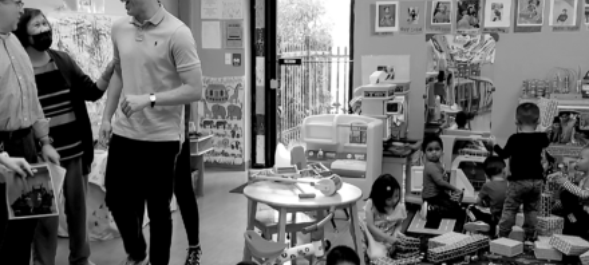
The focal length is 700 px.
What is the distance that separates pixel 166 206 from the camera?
332cm

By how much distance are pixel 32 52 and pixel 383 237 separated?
6.73 feet

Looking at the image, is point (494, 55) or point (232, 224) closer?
point (232, 224)

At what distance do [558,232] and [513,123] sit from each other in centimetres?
129

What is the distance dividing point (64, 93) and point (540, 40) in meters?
3.73

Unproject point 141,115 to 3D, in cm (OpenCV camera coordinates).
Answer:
(-69, -8, 316)

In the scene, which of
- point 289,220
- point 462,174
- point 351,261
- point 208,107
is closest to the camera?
point 351,261

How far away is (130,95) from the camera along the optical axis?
3.10m

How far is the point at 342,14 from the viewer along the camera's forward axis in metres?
6.33

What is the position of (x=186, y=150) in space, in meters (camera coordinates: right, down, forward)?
(-0.56, 0.09, 3.66)

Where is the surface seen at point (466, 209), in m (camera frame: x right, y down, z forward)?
(1.25, 0.56, 5.15)

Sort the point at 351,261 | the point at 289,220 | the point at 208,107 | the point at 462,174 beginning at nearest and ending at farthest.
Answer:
the point at 351,261 < the point at 289,220 < the point at 462,174 < the point at 208,107

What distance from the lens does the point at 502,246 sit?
4151 millimetres

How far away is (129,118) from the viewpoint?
319 centimetres

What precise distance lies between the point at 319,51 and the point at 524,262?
2.99 metres

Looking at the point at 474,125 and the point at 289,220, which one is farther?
the point at 474,125

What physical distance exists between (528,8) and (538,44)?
0.29 m

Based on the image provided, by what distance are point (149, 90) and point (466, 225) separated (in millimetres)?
2452

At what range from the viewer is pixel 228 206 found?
5277mm

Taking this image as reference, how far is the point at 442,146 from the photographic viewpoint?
5.40 meters

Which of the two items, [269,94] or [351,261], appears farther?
[269,94]

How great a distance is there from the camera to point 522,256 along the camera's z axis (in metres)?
4.15

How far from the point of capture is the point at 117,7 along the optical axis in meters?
5.13
